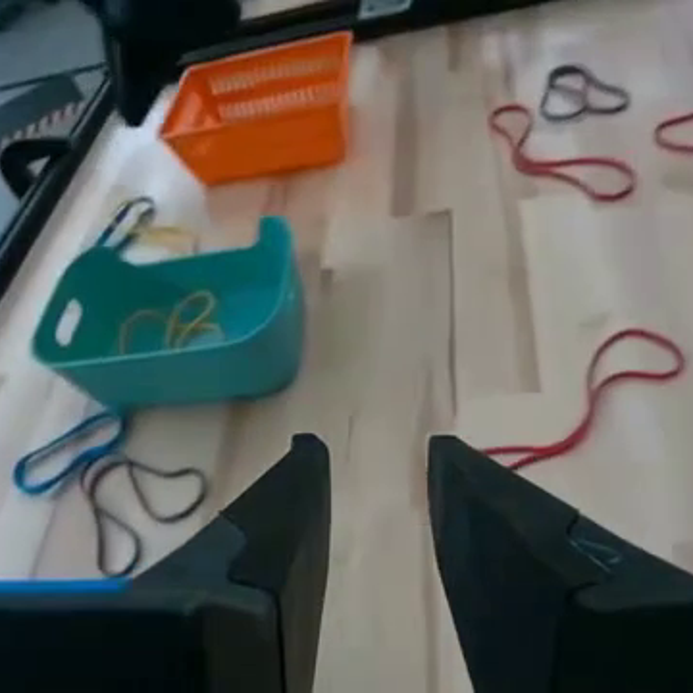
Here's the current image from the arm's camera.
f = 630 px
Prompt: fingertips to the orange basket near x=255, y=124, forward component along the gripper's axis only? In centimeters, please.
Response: about 40.2 centimeters

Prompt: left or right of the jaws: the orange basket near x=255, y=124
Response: left

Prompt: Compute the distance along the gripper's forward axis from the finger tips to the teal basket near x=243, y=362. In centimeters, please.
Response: about 21.0 centimeters

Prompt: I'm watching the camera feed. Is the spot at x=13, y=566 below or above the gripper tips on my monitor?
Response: below

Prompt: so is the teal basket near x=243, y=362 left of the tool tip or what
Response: yes

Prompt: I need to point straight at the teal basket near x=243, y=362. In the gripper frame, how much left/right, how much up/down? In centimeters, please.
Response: left by 5.3 centimeters; down by 6.2 centimeters

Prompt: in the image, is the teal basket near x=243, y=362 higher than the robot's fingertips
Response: yes

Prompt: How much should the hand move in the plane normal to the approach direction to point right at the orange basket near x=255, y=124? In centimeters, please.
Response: left by 6.3 centimeters; up by 5.7 centimeters

